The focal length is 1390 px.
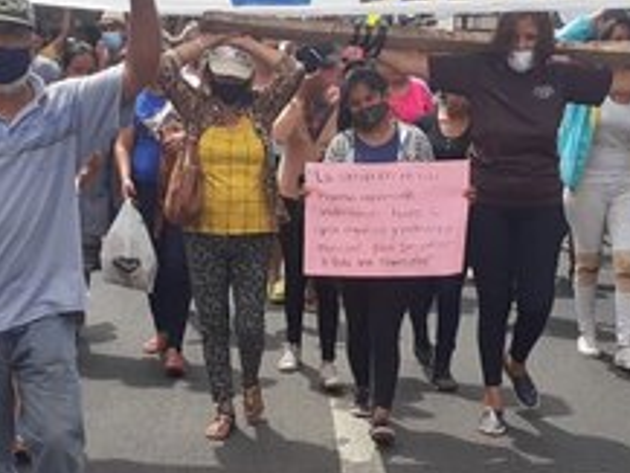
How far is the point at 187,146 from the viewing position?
5.77m

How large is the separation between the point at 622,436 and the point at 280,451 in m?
1.46

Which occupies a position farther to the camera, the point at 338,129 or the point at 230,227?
the point at 338,129

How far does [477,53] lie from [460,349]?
2.50m

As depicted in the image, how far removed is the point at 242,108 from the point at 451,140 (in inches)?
60.0

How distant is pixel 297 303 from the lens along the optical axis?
7.52 meters

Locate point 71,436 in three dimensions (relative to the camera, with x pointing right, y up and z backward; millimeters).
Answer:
(-710, -583, -4006)

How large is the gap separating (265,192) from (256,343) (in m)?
0.65

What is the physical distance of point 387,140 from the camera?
234 inches

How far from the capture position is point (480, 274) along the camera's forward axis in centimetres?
597

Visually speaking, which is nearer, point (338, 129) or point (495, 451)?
point (495, 451)

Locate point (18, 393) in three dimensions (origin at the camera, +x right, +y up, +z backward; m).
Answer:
(-0.89, -0.47, -4.13)

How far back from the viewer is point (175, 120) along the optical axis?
6.01 meters

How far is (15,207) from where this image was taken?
3988mm

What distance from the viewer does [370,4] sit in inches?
202

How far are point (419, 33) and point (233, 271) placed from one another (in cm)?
129

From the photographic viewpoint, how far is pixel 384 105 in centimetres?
589

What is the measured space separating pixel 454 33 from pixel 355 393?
1.72 m

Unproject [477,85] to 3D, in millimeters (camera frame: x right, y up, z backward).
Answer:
(664, 618, -5727)

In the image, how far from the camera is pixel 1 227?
397cm
